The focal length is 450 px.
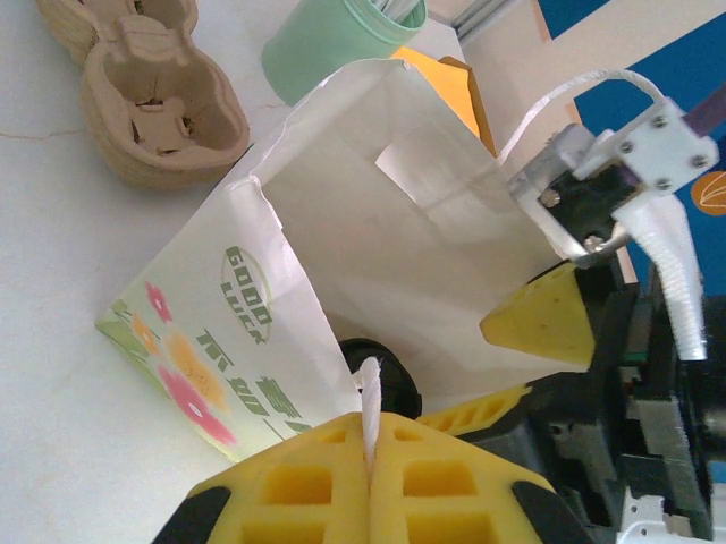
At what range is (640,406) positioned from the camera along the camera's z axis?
12.3 cm

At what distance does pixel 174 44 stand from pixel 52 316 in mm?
225

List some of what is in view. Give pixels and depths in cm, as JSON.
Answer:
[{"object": "green cup", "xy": [329, 40], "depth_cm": 43.1}]

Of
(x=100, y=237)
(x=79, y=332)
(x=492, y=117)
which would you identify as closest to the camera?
(x=79, y=332)

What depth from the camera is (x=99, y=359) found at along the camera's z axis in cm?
32.0

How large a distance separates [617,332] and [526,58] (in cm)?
79.3

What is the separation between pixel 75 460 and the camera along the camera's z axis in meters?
0.296

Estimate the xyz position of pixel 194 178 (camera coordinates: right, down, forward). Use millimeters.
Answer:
(-129, -71, 338)

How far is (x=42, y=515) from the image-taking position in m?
0.278

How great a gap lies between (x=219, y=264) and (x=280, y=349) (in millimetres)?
37

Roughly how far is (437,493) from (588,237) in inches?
4.11

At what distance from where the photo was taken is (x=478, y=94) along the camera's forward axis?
689 millimetres

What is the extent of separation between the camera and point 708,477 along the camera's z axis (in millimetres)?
138

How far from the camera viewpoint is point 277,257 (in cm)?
13.9

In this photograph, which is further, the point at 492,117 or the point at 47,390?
the point at 492,117

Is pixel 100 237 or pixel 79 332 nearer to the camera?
pixel 79 332

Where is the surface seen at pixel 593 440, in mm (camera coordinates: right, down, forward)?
(63, 47, 122)

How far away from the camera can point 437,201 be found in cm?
23.8
